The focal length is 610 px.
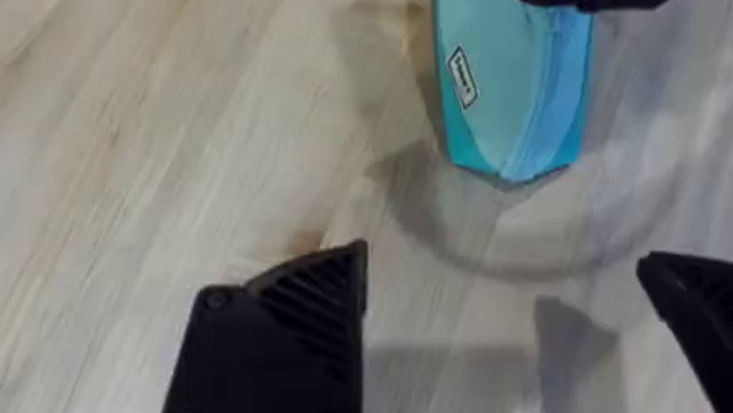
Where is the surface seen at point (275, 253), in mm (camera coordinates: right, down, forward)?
(-54, 28, 359)

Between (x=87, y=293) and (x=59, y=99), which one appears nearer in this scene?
(x=87, y=293)

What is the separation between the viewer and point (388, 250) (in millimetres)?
358

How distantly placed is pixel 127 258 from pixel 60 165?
0.255ft

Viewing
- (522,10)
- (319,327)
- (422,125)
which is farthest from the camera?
(422,125)

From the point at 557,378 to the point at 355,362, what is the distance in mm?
222

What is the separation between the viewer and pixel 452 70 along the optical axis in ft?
1.166

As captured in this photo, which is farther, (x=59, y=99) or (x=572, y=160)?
(x=59, y=99)

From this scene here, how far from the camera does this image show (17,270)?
36.0 cm

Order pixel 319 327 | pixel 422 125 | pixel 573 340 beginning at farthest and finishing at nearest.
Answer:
pixel 422 125
pixel 573 340
pixel 319 327

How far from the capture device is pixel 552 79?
296mm

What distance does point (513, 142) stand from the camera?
32.0 centimetres

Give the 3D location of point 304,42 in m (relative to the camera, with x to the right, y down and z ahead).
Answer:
(-0.041, -0.108, 0.404)

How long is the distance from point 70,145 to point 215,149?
92 millimetres

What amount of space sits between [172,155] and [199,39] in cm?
8.4

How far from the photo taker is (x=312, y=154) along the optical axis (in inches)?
14.91

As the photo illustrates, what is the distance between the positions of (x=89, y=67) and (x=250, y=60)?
0.350 feet

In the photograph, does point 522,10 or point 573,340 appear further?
point 573,340

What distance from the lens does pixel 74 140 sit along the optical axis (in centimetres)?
38.6

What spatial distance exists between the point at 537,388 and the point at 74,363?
0.260 metres

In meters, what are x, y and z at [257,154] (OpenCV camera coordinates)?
(-0.068, -0.033, 0.380)

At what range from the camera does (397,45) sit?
1.315 ft

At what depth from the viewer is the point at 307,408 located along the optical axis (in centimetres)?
12.6
